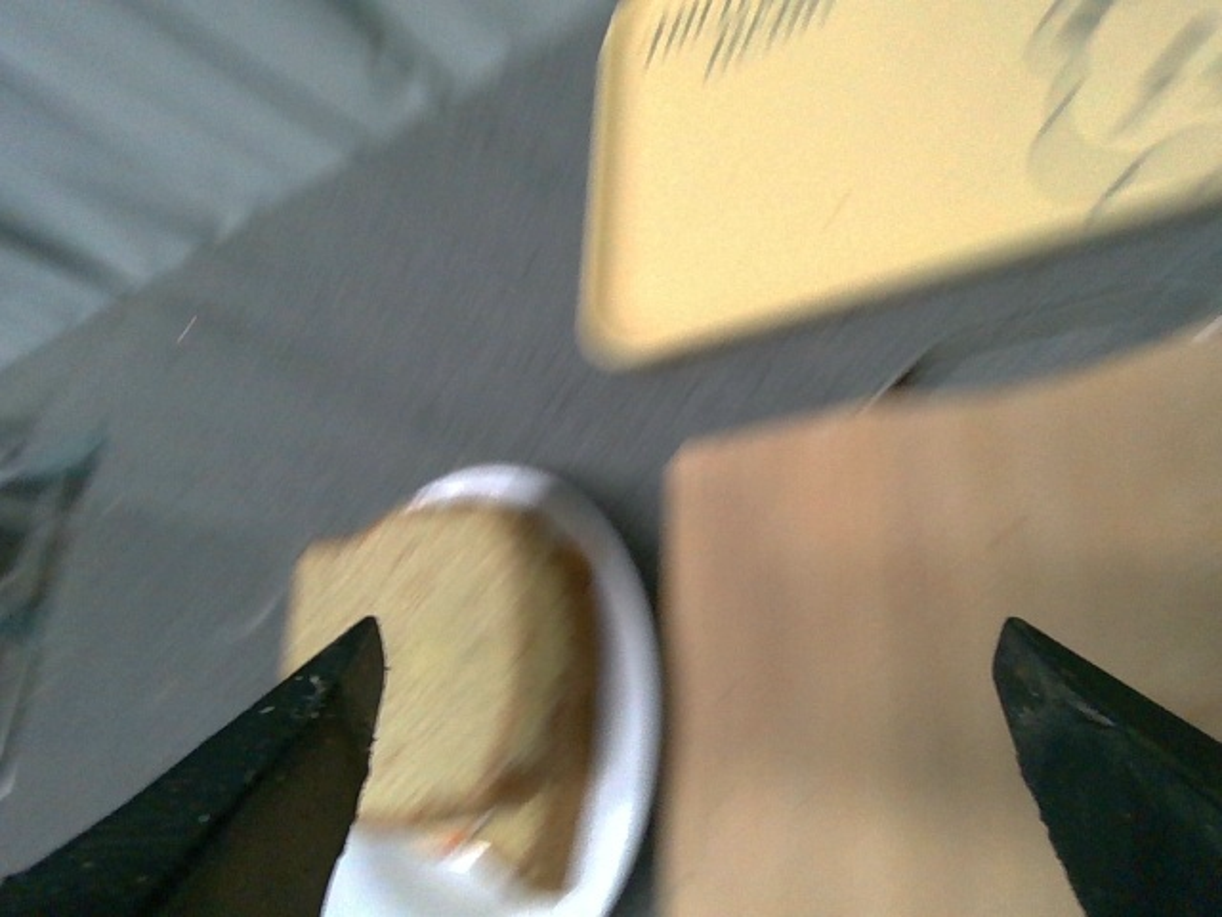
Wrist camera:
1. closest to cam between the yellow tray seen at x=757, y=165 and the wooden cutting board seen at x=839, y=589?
The wooden cutting board.
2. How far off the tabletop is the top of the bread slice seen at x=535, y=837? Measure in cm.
4.6 cm.
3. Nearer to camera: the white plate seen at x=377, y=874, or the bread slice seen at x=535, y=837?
The bread slice.
